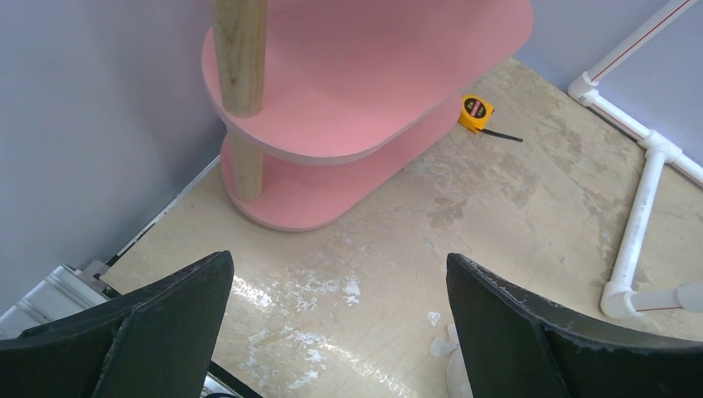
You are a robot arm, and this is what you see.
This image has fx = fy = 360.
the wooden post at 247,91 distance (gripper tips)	0.15 m.
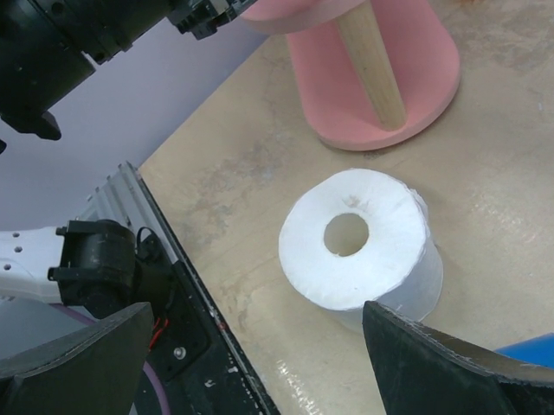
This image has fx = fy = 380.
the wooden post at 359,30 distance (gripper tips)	0.26 m.
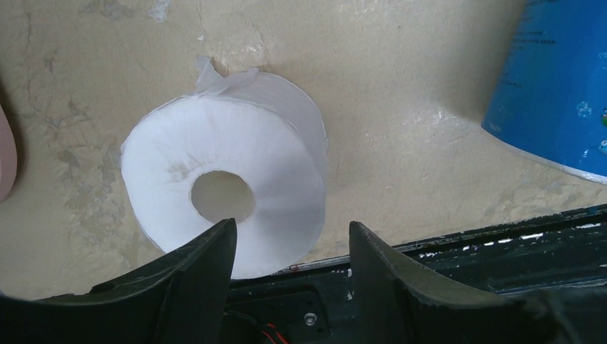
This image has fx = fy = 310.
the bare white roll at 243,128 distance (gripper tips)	0.05 m.
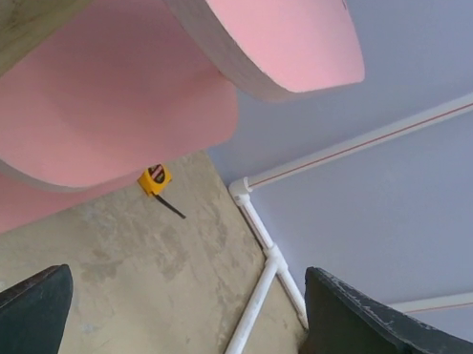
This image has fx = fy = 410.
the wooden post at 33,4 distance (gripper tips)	0.15 m.
